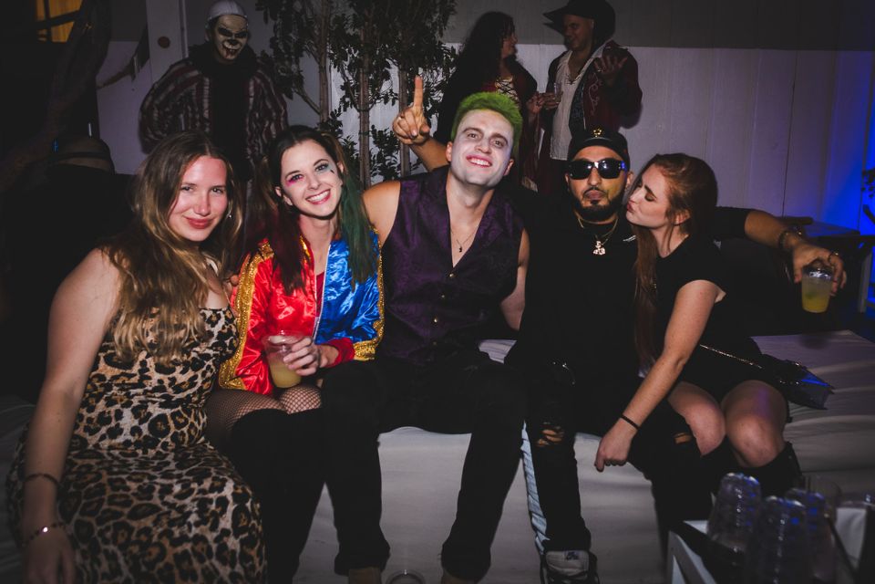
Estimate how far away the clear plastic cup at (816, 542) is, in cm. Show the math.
Opposite edges: (803, 489), (831, 583)
Actual span ≈ 18.6 cm
Apparent span = √((831 − 803)² + (583 − 489)²) = 98 px
Focal length ≈ 640 px
Depth = focal length × actual span / apparent span = 640 × 18.6 / 98 = 121.5 cm
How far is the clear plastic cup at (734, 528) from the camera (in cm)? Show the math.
Opposite edges: (746, 475), (718, 583)
Actual span ≈ 22.6 cm
Apparent span = √((746 − 718)² + (583 − 475)²) = 112 px
Depth = focal length × actual span / apparent span = 640 × 22.6 / 112 = 129.1 cm
